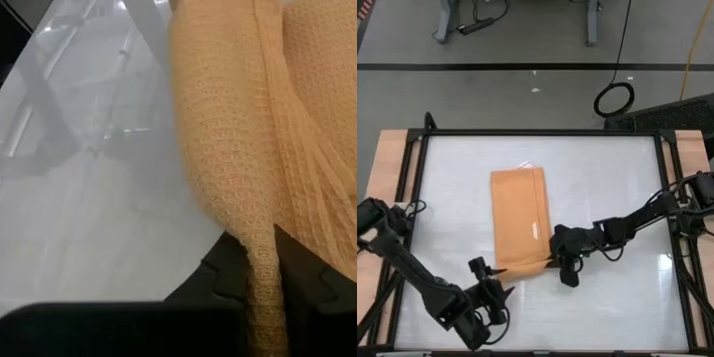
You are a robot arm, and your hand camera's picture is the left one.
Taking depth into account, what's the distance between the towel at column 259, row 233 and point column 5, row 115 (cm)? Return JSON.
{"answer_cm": 25.4}
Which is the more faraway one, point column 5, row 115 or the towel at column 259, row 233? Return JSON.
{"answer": "point column 5, row 115"}
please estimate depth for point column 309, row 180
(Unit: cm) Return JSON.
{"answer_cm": 12.4}
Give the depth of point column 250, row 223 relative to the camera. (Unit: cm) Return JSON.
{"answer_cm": 8.8}
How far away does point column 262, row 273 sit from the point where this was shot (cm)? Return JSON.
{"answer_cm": 7.7}
